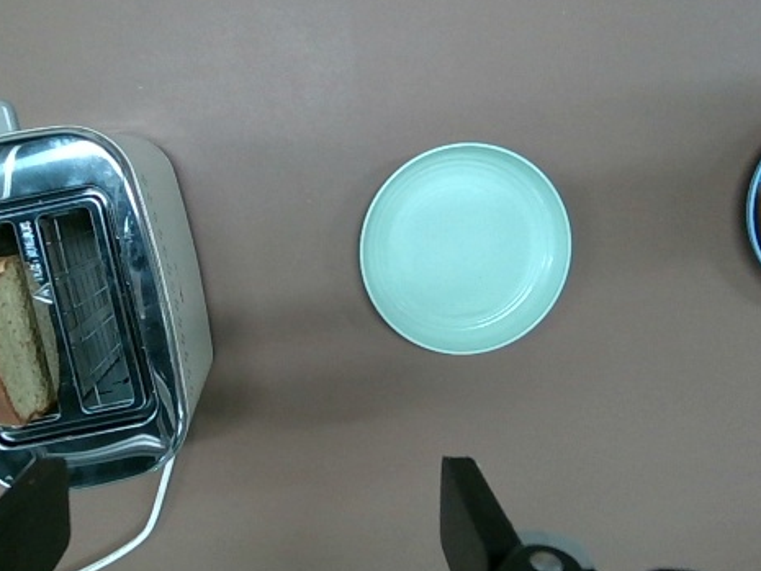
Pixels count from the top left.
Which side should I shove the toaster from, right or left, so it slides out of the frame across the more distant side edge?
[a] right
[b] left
[b] left
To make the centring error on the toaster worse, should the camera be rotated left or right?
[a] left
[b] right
[b] right
